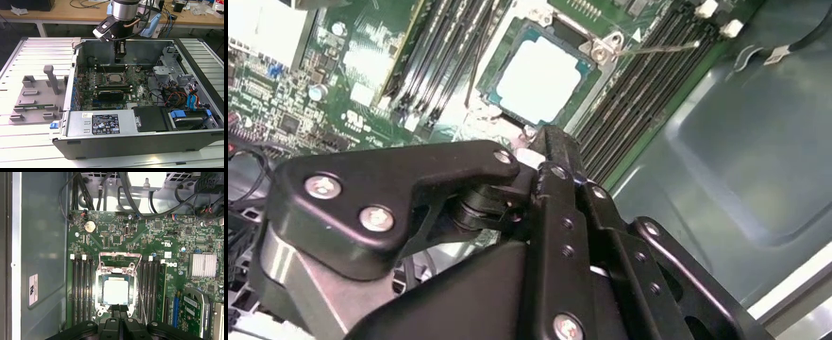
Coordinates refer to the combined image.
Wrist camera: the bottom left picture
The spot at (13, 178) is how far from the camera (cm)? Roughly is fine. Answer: 10
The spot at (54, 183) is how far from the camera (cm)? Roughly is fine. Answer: 19
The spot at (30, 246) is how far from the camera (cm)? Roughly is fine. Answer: 14
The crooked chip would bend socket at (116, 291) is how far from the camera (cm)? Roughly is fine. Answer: 25
